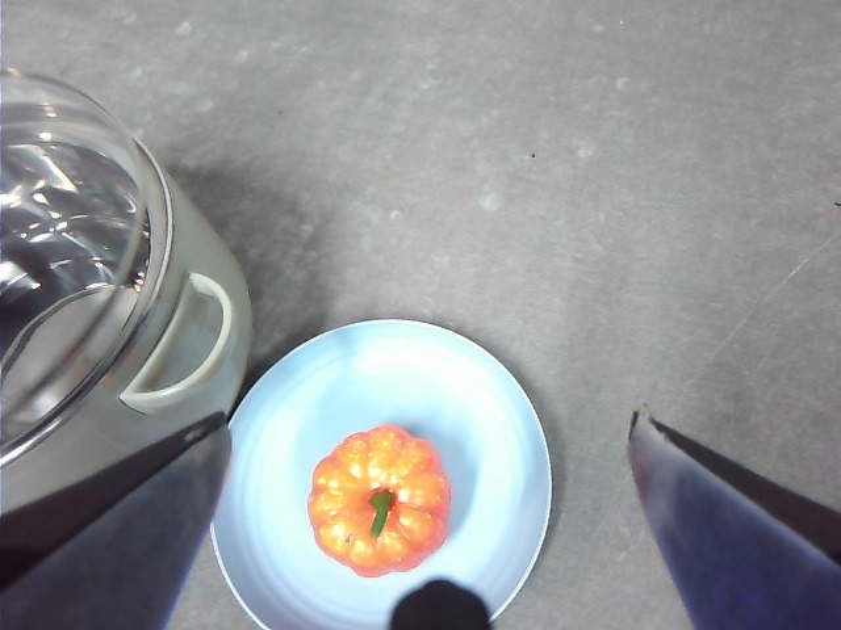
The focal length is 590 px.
- Homework: in the wrist camera image, how far above or below the gripper axis is the orange pumpkin at (x=381, y=488)?
- Moving 12.5 centimeters down aligns it.
- Check whether the plate at (x=365, y=374) sits less than 10 centimeters away from the jaw tips.
- nope
- The lid at (x=74, y=217), relative to the gripper: left side or right side?
- Left for the lid at (x=74, y=217).
- Give the along-axis distance from the fingertip plane to the lid at (x=74, y=217).
- About 27.3 centimeters along the axis.
- The orange pumpkin at (x=381, y=488) sideways from the fingers: how far?
- My estimate is 2.5 centimeters to the left.
